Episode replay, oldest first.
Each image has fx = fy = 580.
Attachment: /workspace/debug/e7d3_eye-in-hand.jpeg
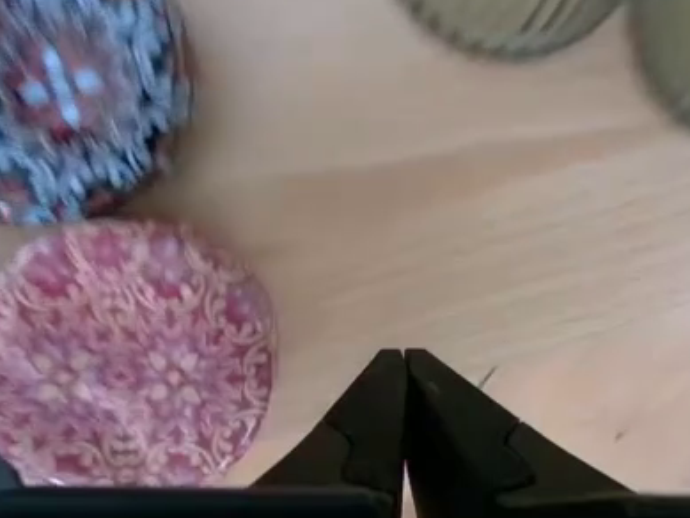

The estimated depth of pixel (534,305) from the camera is 6.3 inches.
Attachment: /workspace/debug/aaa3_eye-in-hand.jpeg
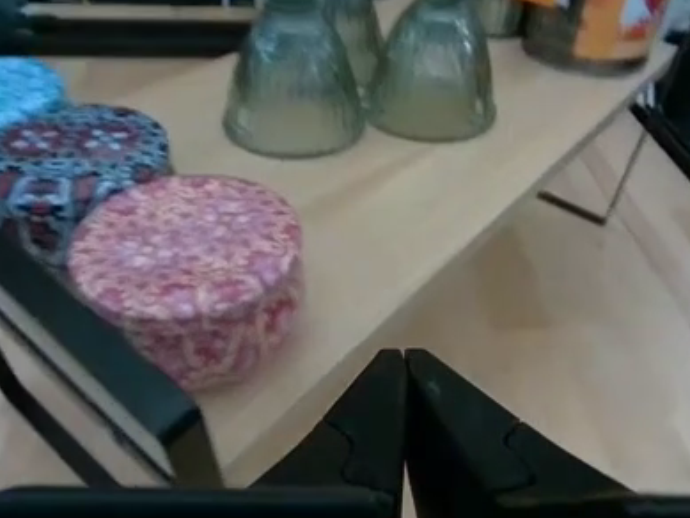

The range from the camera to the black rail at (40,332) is 5.5 inches.
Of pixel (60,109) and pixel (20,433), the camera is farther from pixel (20,433).
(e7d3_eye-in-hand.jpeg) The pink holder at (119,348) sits 4.5 inches from the camera.
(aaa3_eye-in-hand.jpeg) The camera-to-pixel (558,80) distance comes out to 13.0 inches.
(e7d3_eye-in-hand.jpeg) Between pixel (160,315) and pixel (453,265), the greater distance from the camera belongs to pixel (453,265).
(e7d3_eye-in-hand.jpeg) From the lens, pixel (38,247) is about 4.4 inches away.
